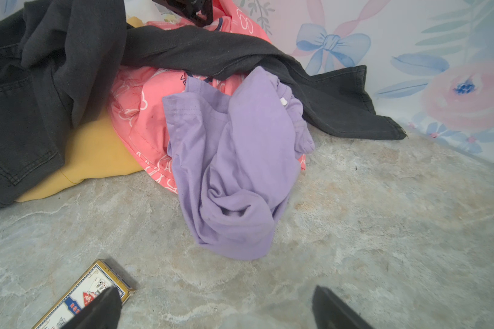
> Which way, up or down in its own camera frame, should the end effector shift to point directly at the dark jeans located at 4,110?
up
> In this wrist-cam shot, is the dark jeans located at 4,110 on the left or the right side of the fingers?
left
> how much do we shift the wrist sideways to center the fingers on the lilac cloth located at 234,164
(in cm)
right: 2.5
> How far should I advance the hand so its fingertips are level with the lilac cloth located at 234,164? (in cm) Just the number.
18.6
